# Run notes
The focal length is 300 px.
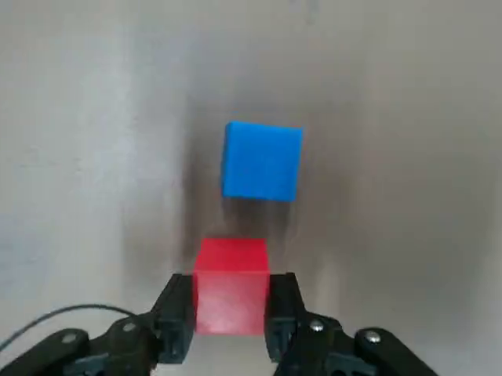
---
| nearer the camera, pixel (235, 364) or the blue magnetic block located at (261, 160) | the blue magnetic block located at (261, 160) |
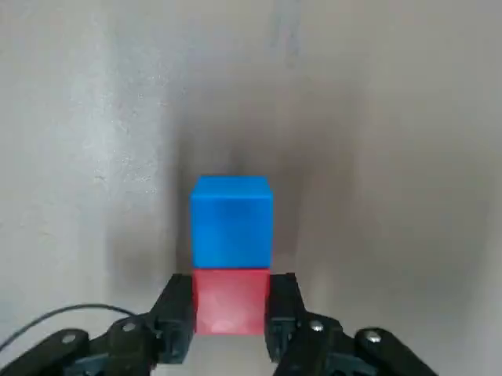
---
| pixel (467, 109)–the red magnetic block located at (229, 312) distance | 176mm |
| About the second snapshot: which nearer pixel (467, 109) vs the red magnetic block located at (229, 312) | the red magnetic block located at (229, 312) |
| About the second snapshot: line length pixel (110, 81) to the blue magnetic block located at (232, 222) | 90mm |
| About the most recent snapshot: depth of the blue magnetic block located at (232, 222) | 124mm |
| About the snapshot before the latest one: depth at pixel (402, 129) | 184mm |
